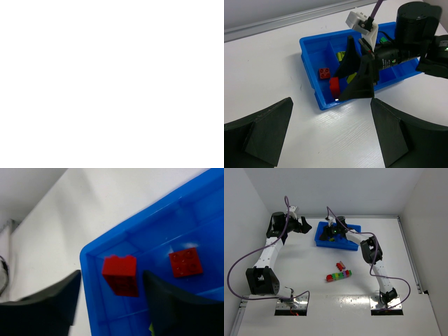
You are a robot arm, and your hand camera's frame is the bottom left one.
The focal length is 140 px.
please estimate depth for the red brick at <120, 275> Depth: 124 mm.
I want to know how far point <66, 322> is from the red brick at <120, 275>. Estimated: 57 mm.
Check whether the distance from the camera to point <192, 315> exceeds 43 mm. Yes
Can you estimate how far point <67, 215> is from point <104, 281>? Close to 253 mm.
